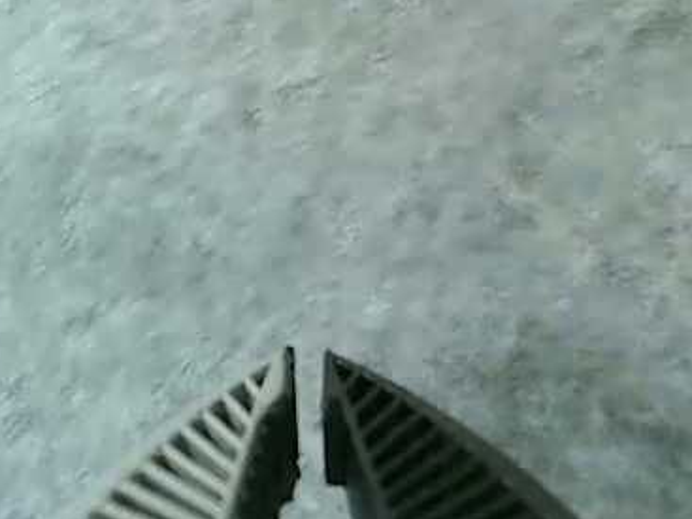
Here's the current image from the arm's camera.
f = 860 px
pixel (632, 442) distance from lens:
171 mm
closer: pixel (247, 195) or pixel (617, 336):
Pixel (617, 336)
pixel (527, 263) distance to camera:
187 mm
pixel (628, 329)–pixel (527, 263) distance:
25 mm
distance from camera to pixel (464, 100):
199 mm
